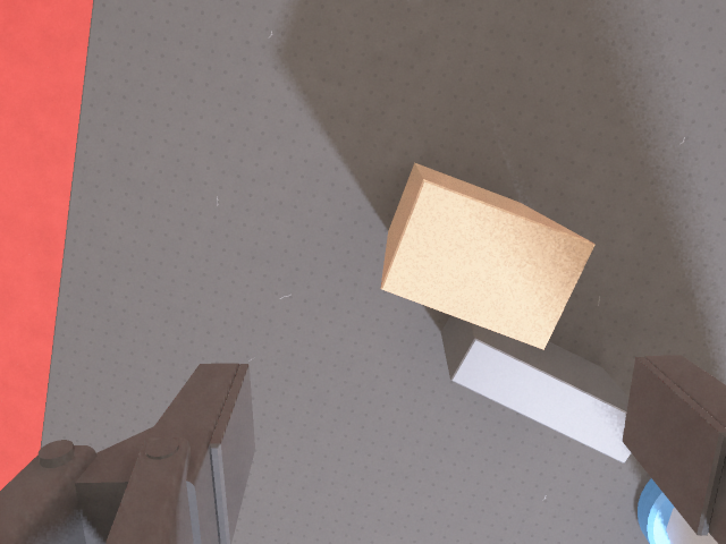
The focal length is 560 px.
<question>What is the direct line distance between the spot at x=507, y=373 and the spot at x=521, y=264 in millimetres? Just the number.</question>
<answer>103</answer>
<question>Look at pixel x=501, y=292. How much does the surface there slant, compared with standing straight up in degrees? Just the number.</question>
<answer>90</answer>
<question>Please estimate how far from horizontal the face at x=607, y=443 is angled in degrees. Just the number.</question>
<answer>0</answer>
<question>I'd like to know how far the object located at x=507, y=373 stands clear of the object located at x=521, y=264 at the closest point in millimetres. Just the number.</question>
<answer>26</answer>
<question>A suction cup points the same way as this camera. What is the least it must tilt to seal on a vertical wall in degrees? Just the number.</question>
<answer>76</answer>
